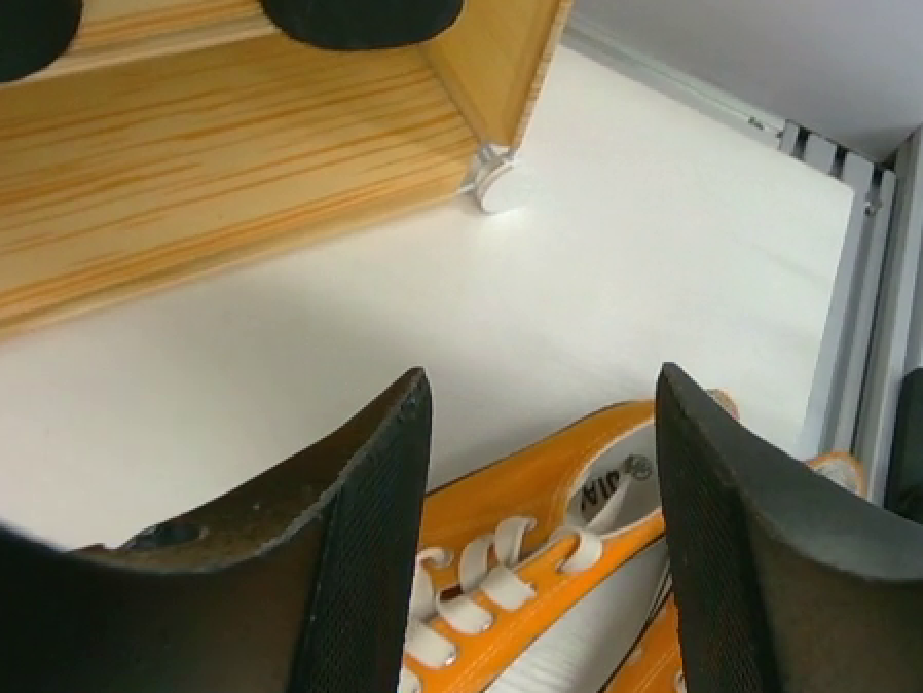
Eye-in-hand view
**Forward gap along the approach axis between gripper tips and the orange sneakers near 517,558?**
About 27mm.

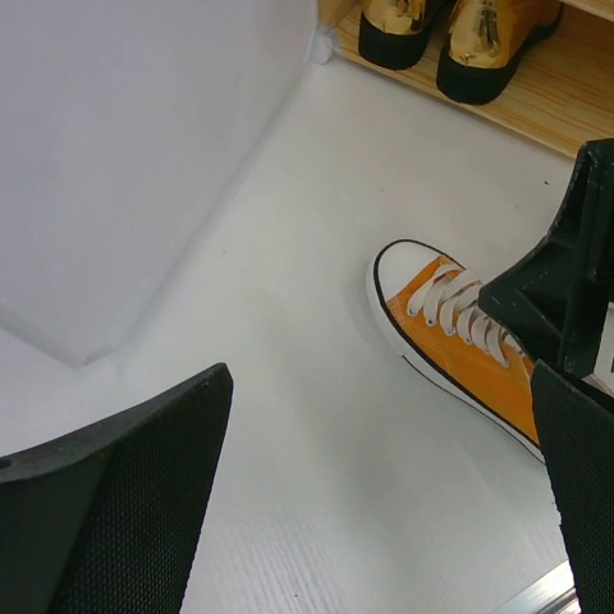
**Forward gap along the approach axis between gripper tips and the gold pumps near 459,32?**
About 407mm.

